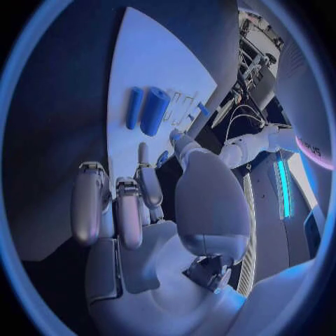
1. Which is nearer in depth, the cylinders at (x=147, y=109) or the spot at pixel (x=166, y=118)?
Looks like the cylinders at (x=147, y=109).
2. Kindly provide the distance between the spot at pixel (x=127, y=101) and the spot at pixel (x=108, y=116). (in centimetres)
2.9 cm
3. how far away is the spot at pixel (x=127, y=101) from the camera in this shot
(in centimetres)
It's 10.9 cm away.
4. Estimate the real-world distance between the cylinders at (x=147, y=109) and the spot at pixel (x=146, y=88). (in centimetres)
I get 2.5 cm.
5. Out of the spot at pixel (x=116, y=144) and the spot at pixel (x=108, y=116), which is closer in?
Looks like the spot at pixel (x=108, y=116).
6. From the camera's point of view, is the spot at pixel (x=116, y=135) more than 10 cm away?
Yes
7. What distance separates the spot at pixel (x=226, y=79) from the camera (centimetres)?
Its depth is about 31.9 cm.
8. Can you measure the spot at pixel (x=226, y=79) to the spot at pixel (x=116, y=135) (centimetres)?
Approximately 50.6 cm.
